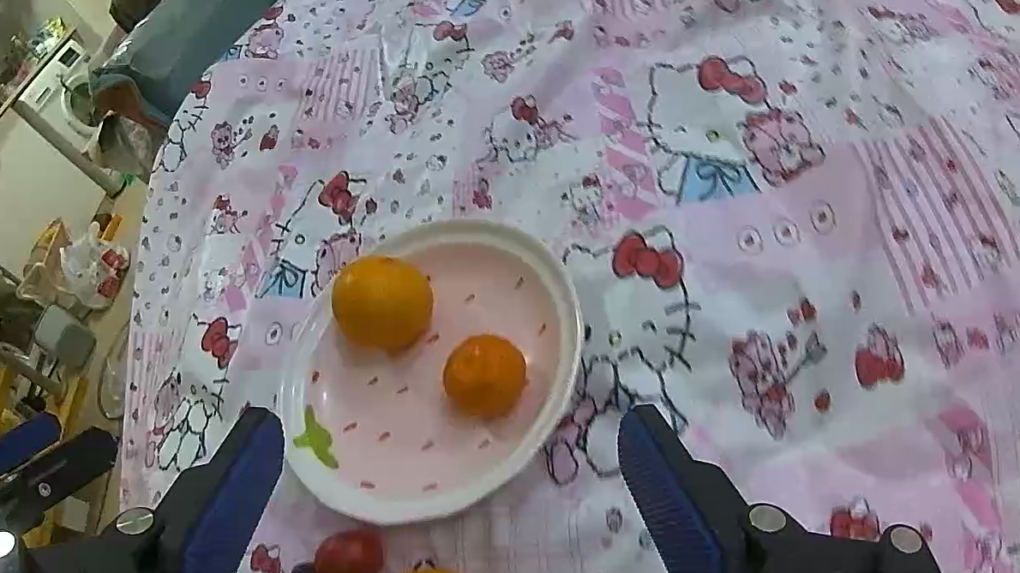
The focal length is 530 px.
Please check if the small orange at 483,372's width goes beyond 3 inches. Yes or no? no
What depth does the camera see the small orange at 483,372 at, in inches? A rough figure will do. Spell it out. eleven inches
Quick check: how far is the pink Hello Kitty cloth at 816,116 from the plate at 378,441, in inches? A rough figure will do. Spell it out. thirteen inches
